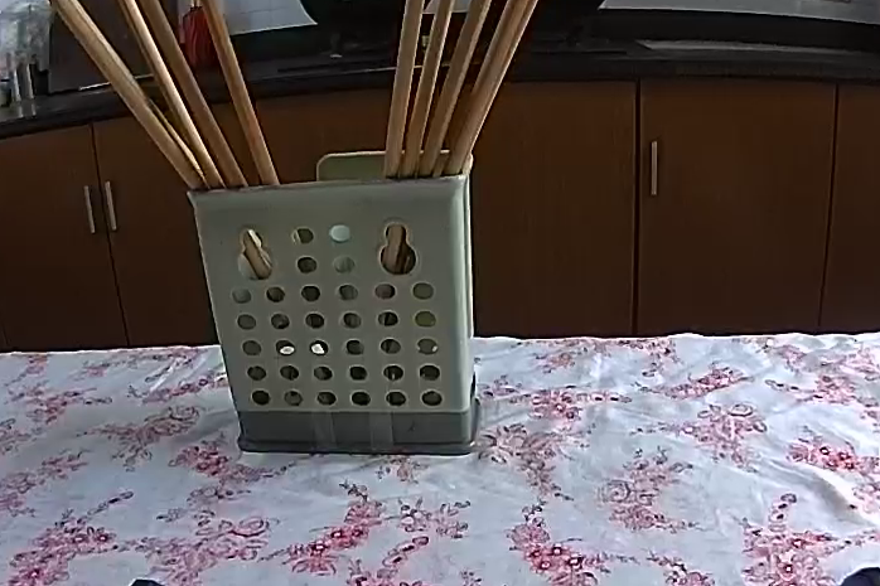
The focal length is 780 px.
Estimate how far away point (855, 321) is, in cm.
161.9
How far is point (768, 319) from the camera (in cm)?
162.4
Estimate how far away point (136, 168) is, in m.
1.489
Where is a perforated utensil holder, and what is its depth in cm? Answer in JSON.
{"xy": [346, 350], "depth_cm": 37.9}
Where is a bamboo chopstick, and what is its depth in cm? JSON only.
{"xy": [66, 3], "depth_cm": 27.4}
